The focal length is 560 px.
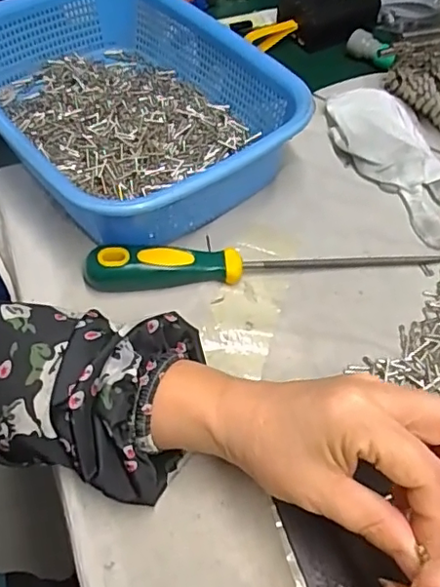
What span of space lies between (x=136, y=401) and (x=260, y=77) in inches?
11.32

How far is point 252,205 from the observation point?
44.5 centimetres

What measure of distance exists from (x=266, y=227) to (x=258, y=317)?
0.087m

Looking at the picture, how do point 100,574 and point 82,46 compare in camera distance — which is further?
point 82,46

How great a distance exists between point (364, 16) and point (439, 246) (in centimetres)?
28.2

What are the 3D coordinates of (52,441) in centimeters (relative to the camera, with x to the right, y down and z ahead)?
(-8.7, 7.6, 29.0)

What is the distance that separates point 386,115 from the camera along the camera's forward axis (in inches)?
19.32

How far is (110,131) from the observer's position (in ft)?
1.503

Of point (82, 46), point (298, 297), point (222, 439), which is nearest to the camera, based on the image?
point (222, 439)

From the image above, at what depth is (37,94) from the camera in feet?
1.643

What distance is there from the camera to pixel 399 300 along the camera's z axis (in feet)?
1.301

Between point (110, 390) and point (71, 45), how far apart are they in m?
0.403

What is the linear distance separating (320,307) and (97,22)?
362 mm

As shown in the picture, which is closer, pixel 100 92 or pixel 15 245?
pixel 15 245

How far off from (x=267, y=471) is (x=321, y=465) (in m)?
0.026

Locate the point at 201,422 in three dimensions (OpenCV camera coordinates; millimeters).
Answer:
(-9, 62, 276)

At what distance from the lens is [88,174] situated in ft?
1.446

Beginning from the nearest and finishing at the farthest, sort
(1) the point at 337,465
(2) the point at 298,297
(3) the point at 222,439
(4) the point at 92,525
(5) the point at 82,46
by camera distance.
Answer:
(1) the point at 337,465
(3) the point at 222,439
(4) the point at 92,525
(2) the point at 298,297
(5) the point at 82,46

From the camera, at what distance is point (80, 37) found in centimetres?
53.5

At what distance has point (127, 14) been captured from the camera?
53.1cm

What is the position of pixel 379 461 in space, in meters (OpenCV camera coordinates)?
(0.065, 0.069, 0.237)

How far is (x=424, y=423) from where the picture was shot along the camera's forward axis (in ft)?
0.807

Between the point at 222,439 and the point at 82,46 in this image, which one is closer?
the point at 222,439
